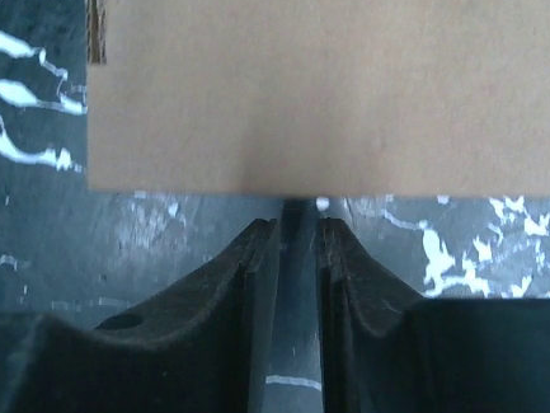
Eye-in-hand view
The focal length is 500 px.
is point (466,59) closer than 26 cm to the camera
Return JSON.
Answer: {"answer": true}
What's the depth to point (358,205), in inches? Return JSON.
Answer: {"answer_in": 6.8}
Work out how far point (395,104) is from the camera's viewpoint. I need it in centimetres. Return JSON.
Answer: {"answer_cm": 11.6}
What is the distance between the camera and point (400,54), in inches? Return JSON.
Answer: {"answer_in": 4.5}
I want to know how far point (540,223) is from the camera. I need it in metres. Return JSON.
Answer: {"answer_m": 0.172}
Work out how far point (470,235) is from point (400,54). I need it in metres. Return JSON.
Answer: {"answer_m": 0.086}
